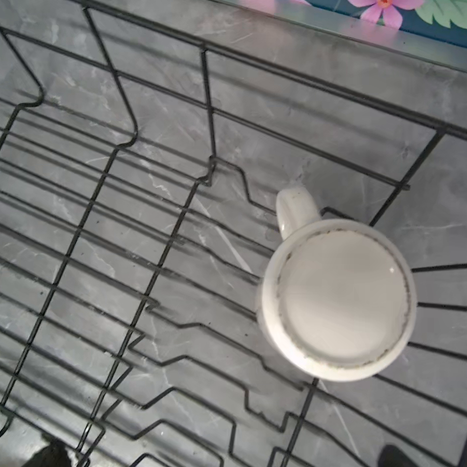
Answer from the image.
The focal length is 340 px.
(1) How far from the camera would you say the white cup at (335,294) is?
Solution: The distance between the lens and the white cup at (335,294) is 0.178 m.
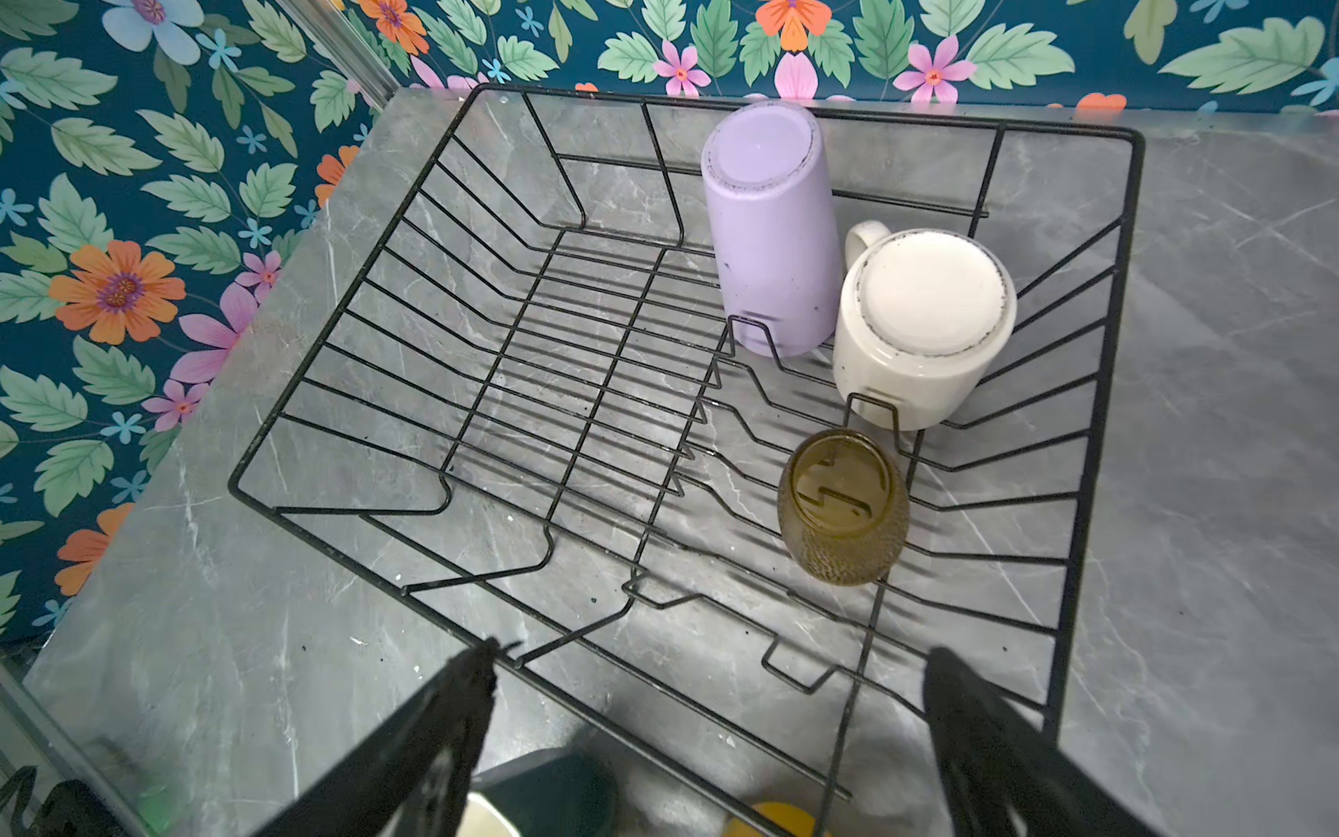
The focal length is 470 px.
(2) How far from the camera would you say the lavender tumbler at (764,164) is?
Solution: The distance between the lens and the lavender tumbler at (764,164) is 0.224 m.
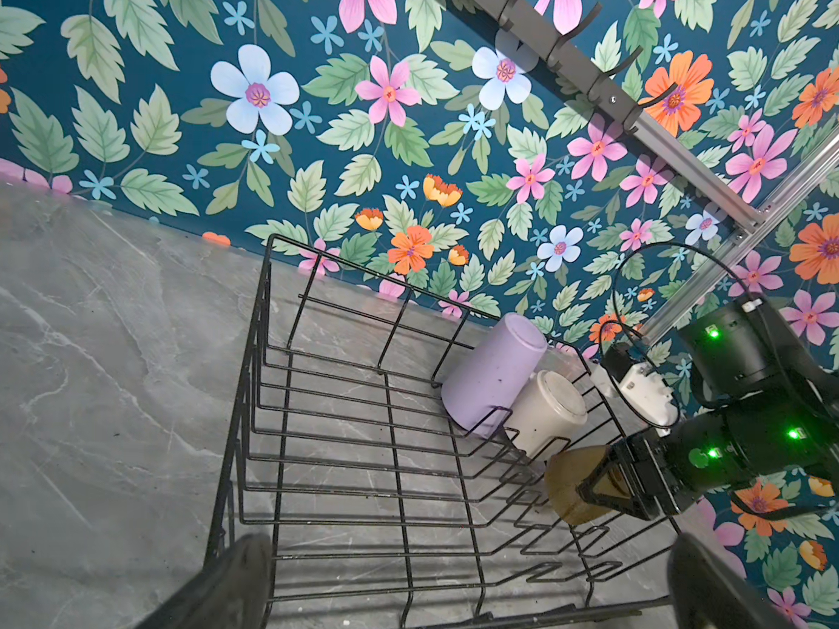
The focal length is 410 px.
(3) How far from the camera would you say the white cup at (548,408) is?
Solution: The distance between the lens and the white cup at (548,408) is 0.492 m.
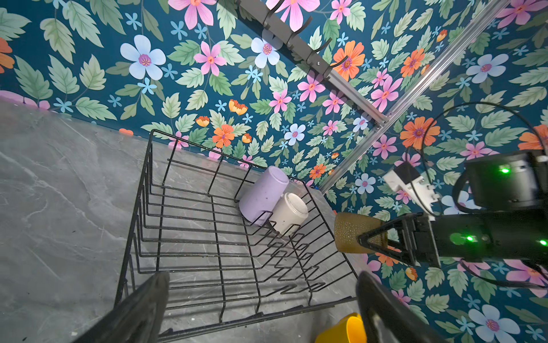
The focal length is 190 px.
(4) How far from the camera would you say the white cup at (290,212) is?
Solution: The distance between the lens and the white cup at (290,212) is 0.488 m.
